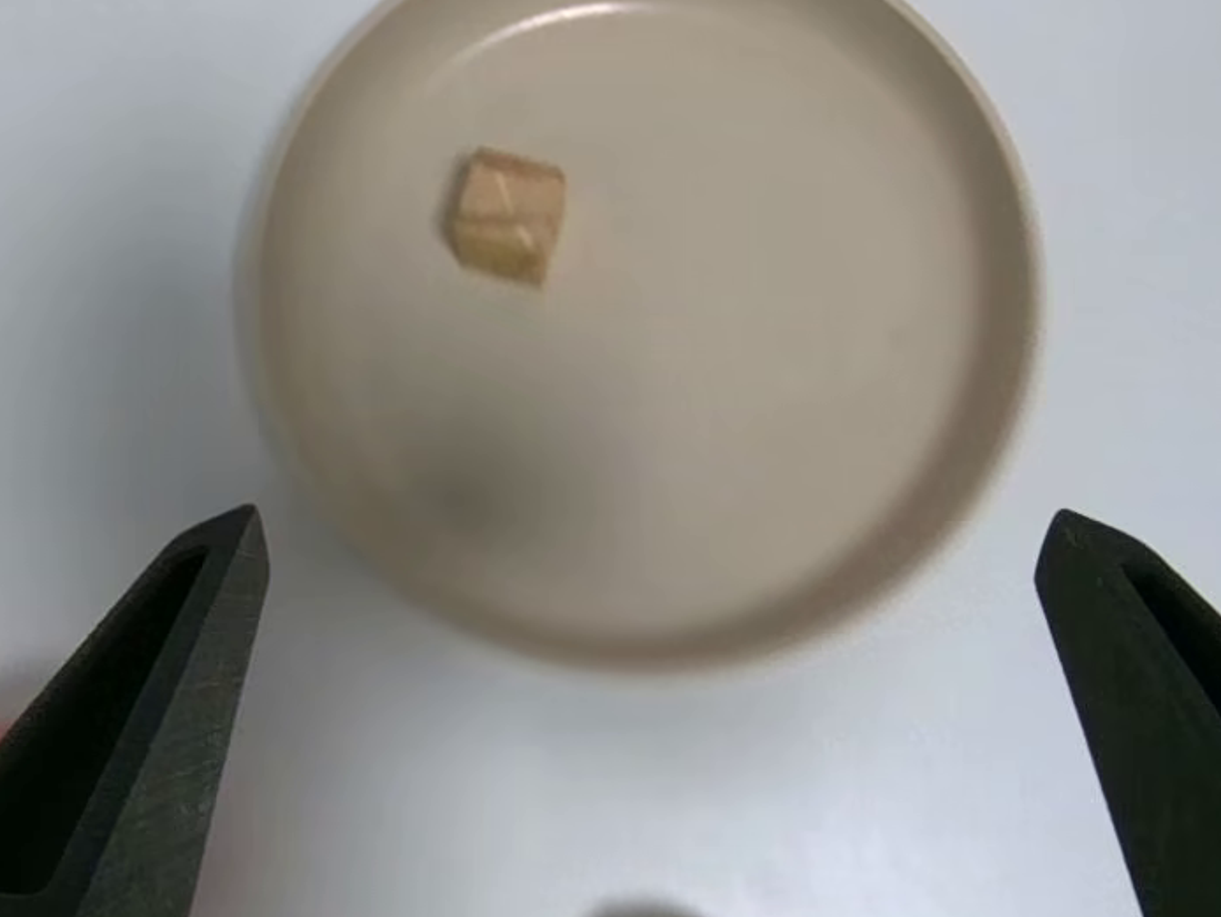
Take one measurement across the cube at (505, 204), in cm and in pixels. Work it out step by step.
Actual size ~ 3.4 cm
Opposite edges: (487, 275), (518, 156)
Size in pixels = sqrt((518 - 487)**2 + (275 - 156)**2) = 123 px
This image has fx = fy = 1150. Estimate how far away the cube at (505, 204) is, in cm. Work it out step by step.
Distance from the camera = focal length * actual size / size in pixels = 1150 * 3.4 / 123 = 31.8 cm
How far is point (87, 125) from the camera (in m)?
0.349
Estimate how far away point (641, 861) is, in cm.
32.7
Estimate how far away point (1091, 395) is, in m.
0.346
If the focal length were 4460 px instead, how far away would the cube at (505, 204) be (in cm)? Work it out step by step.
Distance from the camera = focal length * actual size / size in pixels = 4460 * 3.4 / 123 = 123.3 cm
